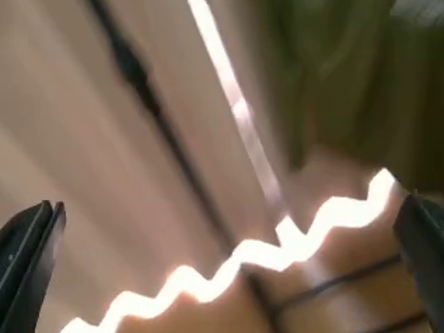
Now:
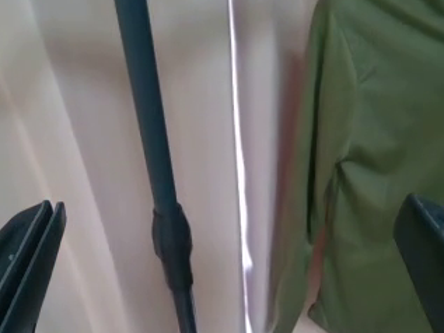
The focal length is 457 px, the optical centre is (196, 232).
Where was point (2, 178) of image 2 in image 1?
[7, 85]
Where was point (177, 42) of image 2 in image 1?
out of view
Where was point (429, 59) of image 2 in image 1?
out of view
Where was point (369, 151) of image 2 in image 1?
out of view
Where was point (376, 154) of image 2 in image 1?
out of view
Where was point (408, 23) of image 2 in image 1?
out of view
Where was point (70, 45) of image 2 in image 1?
out of view
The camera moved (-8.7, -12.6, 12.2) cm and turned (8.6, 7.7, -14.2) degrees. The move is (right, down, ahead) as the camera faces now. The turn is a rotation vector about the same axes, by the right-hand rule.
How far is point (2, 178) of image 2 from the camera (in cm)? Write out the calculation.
In image 1: (7, 85)
Lens distortion: small
With the camera's turn undone = (7, 85) rotated by (-8.6, -7.7, 14.2) degrees = (-23, 101)
Parallax in y = 101 - 178 = -77 px
Pixels from centre = 101 - 232 = -131 px
Depth = (focal length * move down - pixels from centre * move ahead) / parallax = (457 * (-12.6) - (-131) * 12.2) / (-77) = (-5758.2 - (-1598.2)) / (-77) = -4160 / (-77) = 54.0 cm
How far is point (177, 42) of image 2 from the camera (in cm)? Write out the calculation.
In image 1: out of view, so can't triangulate
Estimated depth: about 46.7 cm
